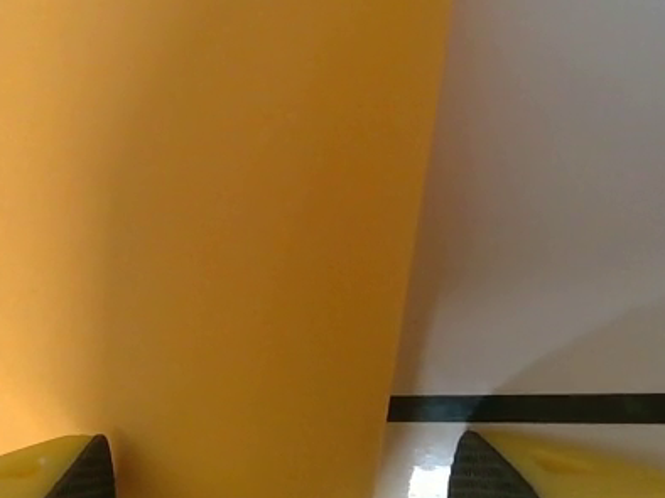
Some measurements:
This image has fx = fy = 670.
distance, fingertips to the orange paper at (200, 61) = 57 millimeters
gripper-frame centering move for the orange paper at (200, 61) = left by 12 millimeters, then up by 52 millimeters
